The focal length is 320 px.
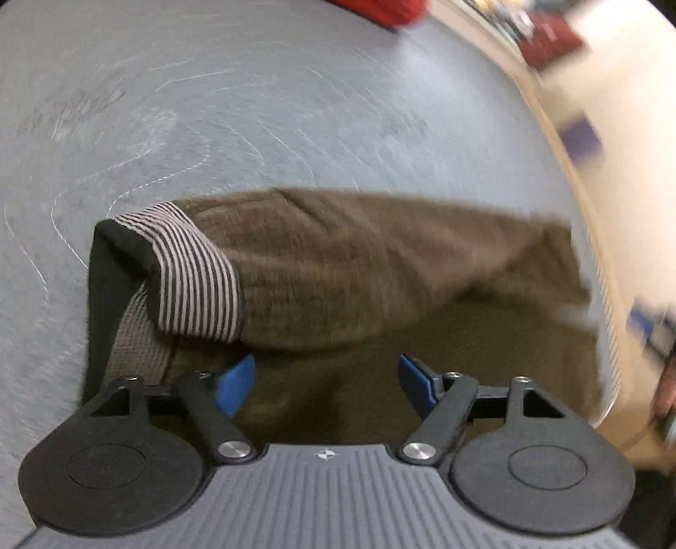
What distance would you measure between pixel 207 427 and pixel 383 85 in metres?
0.534

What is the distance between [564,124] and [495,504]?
196.5 centimetres

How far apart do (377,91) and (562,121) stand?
1621 millimetres

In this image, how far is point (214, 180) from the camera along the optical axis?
240mm

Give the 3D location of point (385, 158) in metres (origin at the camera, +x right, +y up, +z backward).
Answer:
(0.067, 0.154, -0.361)

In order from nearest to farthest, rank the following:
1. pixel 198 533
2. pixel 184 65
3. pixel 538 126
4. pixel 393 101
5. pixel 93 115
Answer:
pixel 198 533, pixel 93 115, pixel 184 65, pixel 393 101, pixel 538 126

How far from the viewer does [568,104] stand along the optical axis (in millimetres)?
1171

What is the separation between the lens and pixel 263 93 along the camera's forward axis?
0.300 meters

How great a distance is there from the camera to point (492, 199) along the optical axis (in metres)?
0.485

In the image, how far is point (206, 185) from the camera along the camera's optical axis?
23.5 cm

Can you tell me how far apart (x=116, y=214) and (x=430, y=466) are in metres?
0.242

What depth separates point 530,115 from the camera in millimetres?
1077

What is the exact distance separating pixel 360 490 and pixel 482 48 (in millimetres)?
1704

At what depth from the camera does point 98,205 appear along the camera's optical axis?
184 mm

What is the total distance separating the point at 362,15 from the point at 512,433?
32.66 inches

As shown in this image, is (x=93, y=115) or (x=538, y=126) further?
(x=538, y=126)

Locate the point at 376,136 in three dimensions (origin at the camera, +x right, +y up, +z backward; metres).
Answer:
(0.057, 0.187, -0.368)

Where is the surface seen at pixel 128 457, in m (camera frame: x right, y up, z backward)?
(-0.044, -0.038, -0.049)

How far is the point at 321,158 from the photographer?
306mm

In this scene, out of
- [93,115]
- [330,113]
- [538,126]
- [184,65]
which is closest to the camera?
[93,115]

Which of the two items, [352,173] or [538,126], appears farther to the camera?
[538,126]

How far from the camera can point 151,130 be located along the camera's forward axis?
0.729ft

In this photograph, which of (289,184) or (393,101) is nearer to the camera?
(289,184)
